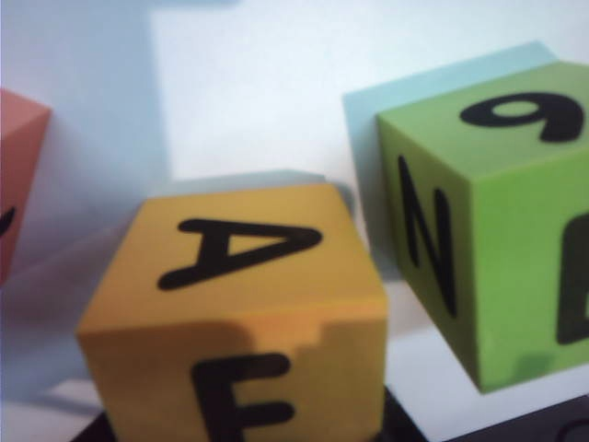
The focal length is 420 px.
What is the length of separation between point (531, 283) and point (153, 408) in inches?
2.80

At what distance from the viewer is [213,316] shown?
0.068 meters

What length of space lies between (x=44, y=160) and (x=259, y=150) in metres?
0.052

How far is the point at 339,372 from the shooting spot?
2.97 inches

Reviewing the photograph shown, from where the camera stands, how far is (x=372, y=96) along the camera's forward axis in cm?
10.6

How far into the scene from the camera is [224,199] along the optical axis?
0.342 feet

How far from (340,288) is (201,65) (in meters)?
0.061

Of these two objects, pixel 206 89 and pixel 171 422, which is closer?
pixel 171 422

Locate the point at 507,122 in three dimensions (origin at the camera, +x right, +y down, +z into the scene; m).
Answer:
(0.040, -0.019, 0.081)

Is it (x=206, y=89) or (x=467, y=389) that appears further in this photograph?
(x=467, y=389)

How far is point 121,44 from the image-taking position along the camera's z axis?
92 mm

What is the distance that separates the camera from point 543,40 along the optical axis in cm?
10.6

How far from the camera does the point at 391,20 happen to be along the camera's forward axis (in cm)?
9.9

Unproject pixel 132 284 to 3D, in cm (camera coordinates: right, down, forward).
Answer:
(-3.1, 1.1, 7.6)

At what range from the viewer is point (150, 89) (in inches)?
3.84

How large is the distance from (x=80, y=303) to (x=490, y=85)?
125mm

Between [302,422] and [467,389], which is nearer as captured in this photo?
[302,422]

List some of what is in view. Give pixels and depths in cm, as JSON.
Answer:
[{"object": "green cube", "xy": [497, 231], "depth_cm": 6.9}, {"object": "alligator cube", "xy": [240, 304], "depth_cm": 7.0}]
